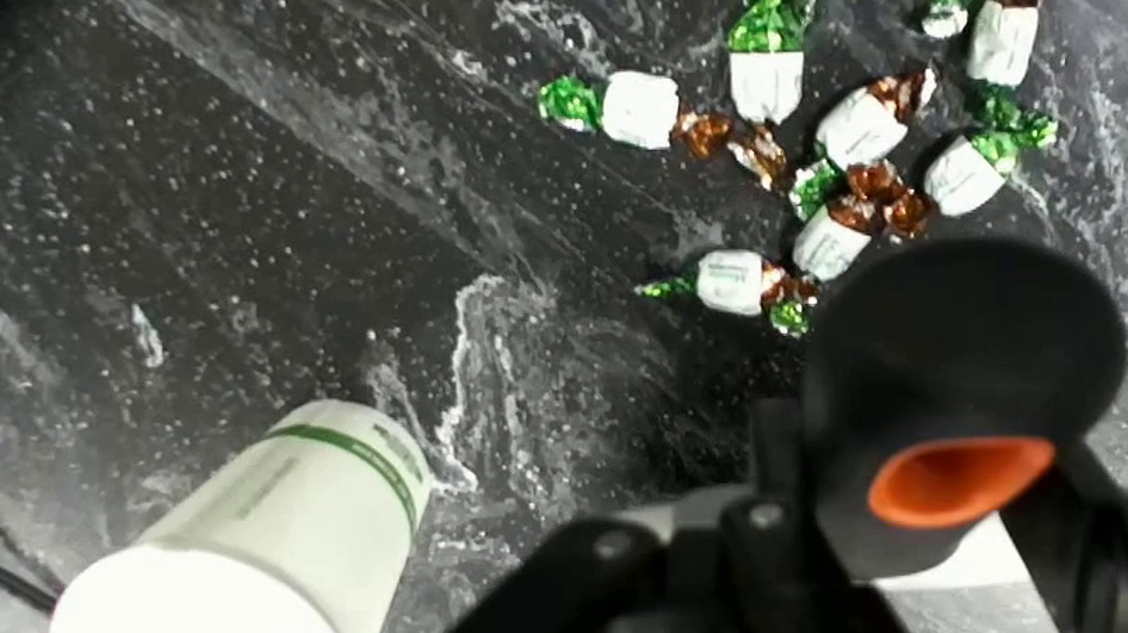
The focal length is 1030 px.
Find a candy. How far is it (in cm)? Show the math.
Pixel: (767, 87)
Edge pixels: (727, 45), (802, 45)
Size in pixels = 802 - 727 = 75 px
Actual size ≈ 2.2 cm
Depth = focal length × actual size / size in pixels = 1030 × 2.2 / 75 = 30.2 cm
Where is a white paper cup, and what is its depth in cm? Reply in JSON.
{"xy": [243, 605], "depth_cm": 28.0}
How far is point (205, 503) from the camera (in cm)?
30.4
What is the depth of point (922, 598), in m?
0.392
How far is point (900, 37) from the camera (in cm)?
30.5
